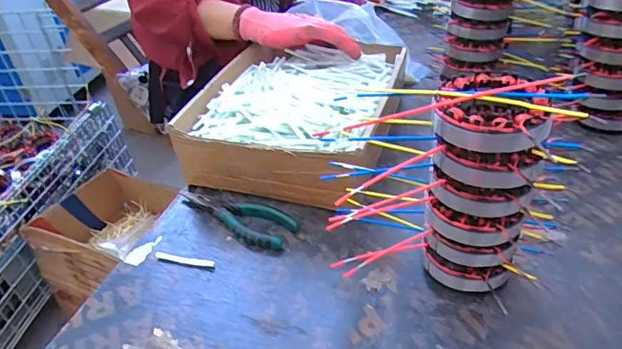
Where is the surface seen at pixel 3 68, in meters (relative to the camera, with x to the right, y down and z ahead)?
(-0.826, -0.287, 1.243)

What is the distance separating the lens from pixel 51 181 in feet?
3.499

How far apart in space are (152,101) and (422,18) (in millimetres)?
640

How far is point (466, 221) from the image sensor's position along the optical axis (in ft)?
1.289

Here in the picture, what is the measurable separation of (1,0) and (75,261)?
3.829 ft

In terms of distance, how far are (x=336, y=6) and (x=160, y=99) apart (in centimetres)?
50.4

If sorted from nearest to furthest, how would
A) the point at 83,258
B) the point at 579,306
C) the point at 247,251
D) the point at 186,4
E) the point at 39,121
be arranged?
the point at 579,306 → the point at 247,251 → the point at 186,4 → the point at 83,258 → the point at 39,121

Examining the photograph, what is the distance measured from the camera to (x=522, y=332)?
1.333ft

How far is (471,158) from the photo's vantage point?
35.4 centimetres

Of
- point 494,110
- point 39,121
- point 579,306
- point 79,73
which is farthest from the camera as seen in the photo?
point 79,73

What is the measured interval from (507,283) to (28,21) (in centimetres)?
119.4

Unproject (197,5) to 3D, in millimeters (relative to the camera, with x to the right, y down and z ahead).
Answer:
(-173, -258, 704)

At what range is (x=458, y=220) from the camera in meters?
0.395

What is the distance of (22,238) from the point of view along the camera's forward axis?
0.978 m

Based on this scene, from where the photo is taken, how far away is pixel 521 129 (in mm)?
324

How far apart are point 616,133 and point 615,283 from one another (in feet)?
0.985

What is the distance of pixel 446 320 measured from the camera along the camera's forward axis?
1.387 ft

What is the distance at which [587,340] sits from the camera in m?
0.399

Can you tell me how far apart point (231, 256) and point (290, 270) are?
6.7cm

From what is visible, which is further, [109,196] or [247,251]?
[109,196]

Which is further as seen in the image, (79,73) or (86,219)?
(79,73)

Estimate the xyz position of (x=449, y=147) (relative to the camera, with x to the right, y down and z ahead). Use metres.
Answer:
(0.108, -0.021, 0.361)

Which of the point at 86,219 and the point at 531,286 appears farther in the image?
the point at 86,219
